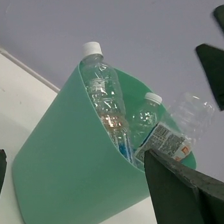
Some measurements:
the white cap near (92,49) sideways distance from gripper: 0.7 inches right.
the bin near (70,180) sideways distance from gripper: 0.5 inches left.
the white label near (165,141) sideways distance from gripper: 5.1 inches right.
